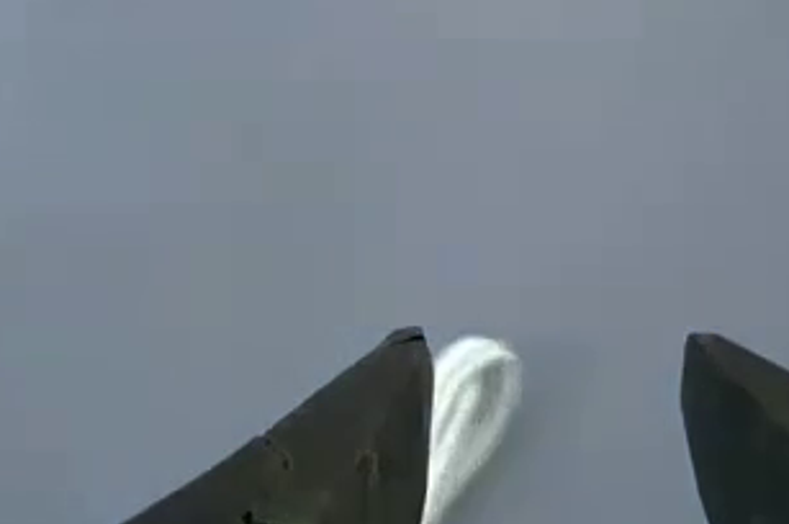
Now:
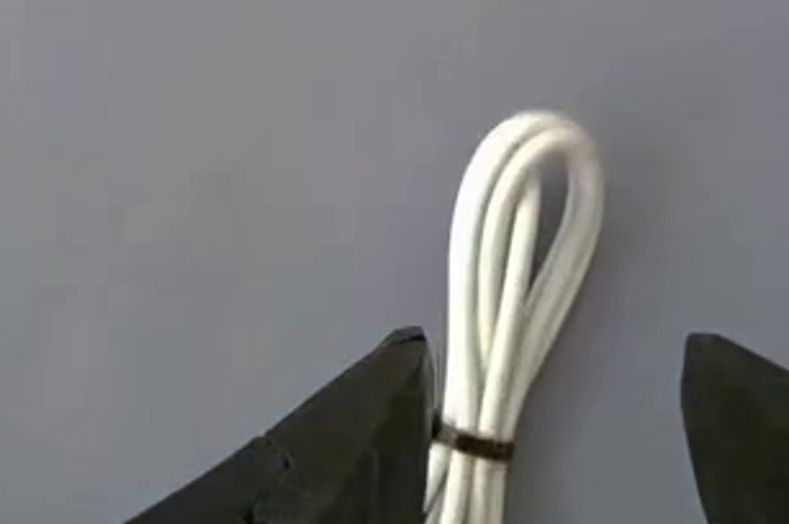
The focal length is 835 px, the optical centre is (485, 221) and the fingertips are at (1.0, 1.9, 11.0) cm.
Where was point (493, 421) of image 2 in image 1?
out of view
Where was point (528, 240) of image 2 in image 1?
[472, 408]
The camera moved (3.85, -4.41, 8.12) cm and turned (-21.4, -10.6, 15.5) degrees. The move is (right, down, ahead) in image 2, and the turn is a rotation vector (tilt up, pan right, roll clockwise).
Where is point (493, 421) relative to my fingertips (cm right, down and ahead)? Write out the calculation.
Match in image 1: out of view, so can't triangulate
Depth by eye ≈ 16.1 cm
Right of the camera = (x - centre x) * depth / focal length = (493 - 485) * 16.1 / 835 = 0.2 cm
Down from the camera = (y - centre y) * depth / focal length = (421 - 221) * 16.1 / 835 = 3.9 cm
Offset = (right, down, depth) - fingertips = (0.2, 3.9, 16.1) - (1.0, 1.9, 11.0) = (-0.8, 2.0, 5.1) cm
Would the fingertips close on that exact spot? no
